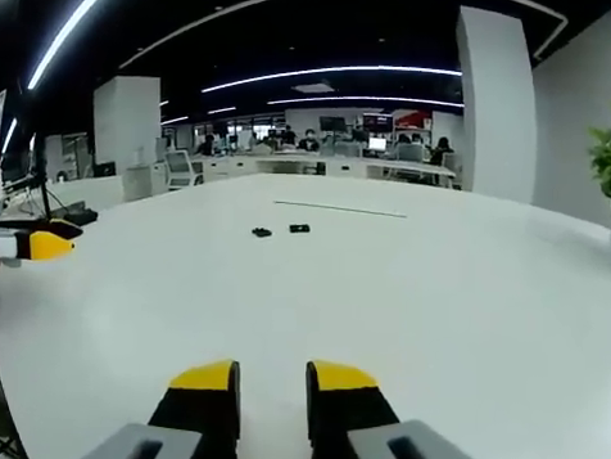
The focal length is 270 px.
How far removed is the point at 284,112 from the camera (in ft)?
17.747

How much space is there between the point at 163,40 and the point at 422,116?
4.925 metres

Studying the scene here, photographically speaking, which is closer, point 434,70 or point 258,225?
point 258,225

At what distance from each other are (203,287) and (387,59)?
4886 millimetres

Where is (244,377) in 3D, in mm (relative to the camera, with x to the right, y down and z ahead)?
(-35, 88, 145)

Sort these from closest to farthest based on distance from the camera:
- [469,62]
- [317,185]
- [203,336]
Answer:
[203,336] < [317,185] < [469,62]

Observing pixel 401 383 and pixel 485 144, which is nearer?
pixel 401 383

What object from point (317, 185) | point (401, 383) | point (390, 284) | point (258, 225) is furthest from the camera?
point (317, 185)

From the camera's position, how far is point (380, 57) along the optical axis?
12.565ft

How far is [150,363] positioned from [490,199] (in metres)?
1.084

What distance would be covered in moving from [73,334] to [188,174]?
3.268 metres

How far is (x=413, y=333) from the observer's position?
0.192 m

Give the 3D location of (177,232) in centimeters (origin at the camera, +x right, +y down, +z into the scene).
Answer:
(-20.7, 0.2, 41.4)

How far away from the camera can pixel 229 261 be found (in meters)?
0.309

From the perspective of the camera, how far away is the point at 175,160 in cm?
312.1

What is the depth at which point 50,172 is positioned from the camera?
370.6cm

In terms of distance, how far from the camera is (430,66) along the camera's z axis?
12.021ft

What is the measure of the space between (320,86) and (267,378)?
18.716 ft

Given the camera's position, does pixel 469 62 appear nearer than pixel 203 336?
No

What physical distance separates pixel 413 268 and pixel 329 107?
5700 mm

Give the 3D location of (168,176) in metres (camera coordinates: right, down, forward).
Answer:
(-1.779, -0.728, 3.258)

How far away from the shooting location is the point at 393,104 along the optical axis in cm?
512.8

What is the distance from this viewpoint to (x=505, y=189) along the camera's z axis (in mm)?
2371
